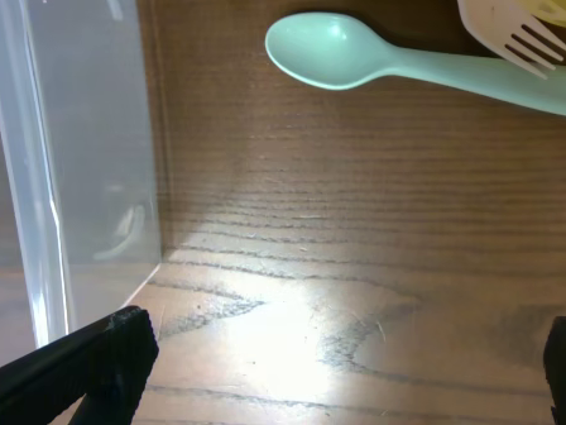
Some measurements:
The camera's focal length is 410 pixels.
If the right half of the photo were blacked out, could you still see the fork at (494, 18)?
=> No.
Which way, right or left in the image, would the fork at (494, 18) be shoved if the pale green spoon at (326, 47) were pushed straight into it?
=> Right.
